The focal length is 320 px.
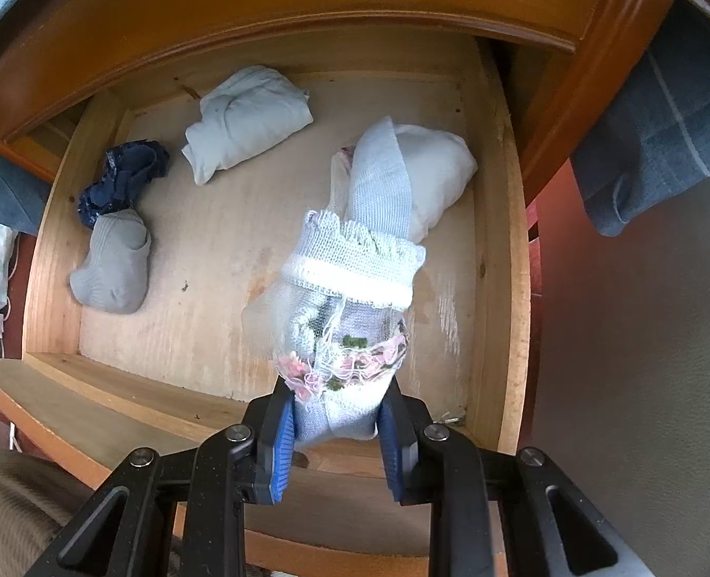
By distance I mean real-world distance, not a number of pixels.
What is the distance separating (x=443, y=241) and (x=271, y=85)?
182 millimetres

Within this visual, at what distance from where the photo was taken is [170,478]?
0.06 metres

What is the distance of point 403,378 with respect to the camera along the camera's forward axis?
20.3 cm

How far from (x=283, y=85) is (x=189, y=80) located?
10.3 centimetres

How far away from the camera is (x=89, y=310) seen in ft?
0.77

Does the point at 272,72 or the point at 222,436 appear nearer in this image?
the point at 222,436

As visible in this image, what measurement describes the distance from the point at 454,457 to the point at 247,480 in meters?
0.05

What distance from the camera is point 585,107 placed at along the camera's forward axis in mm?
107

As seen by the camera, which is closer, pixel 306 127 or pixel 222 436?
pixel 222 436

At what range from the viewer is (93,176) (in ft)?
0.75

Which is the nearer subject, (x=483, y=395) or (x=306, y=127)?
(x=483, y=395)

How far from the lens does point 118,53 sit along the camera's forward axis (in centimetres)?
8.4

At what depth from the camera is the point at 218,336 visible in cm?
22.1

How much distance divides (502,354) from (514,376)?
0.050 ft

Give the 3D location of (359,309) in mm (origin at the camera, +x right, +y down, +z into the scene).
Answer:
(1, 6, 93)

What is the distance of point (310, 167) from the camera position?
0.767 feet

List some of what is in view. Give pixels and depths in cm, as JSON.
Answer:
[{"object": "open wooden drawer", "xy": [501, 258], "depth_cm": 15.8}]

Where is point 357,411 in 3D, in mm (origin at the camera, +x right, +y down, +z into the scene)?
(1, 38, 95)
